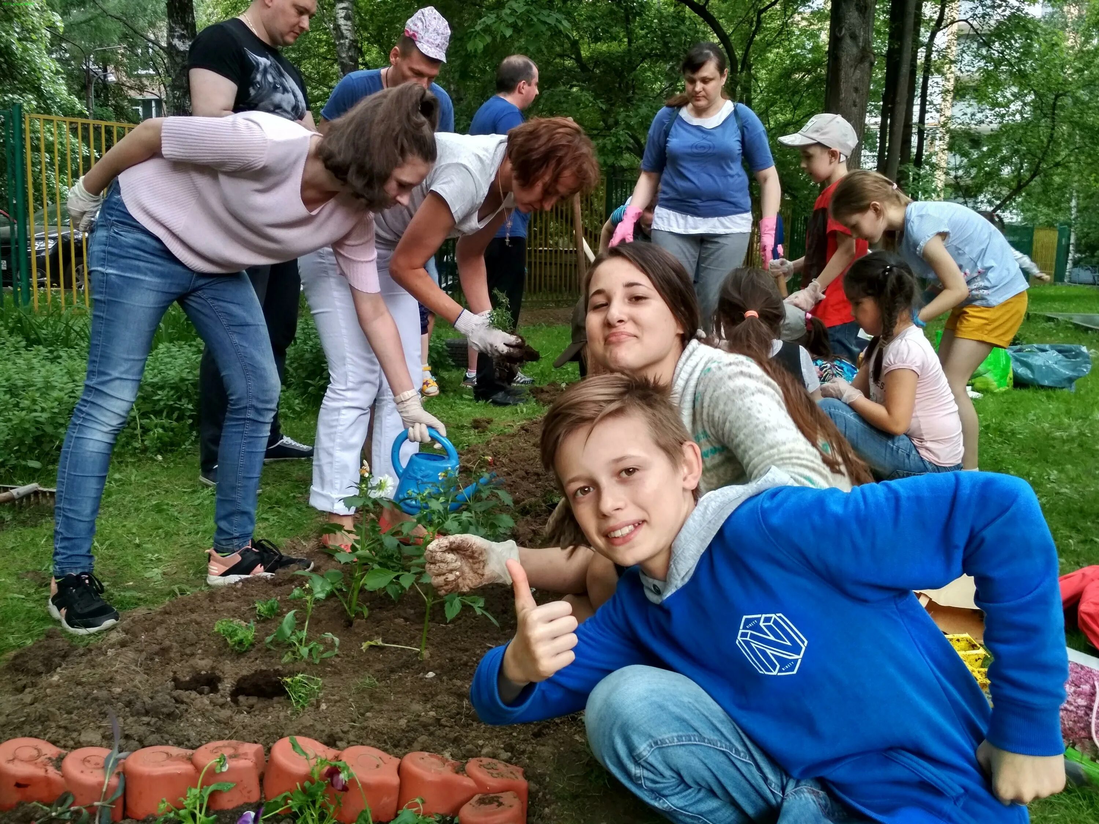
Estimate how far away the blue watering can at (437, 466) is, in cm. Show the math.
Endpoints: (397, 477), (488, 477)
Real span ≈ 27.2 cm
Span in pixels = 488 − 397 = 91 px
Focal length ≈ 930 px
Distance from the camera = focal length × real span / span in pixels = 930 × 27.2 / 91 = 278.0 cm
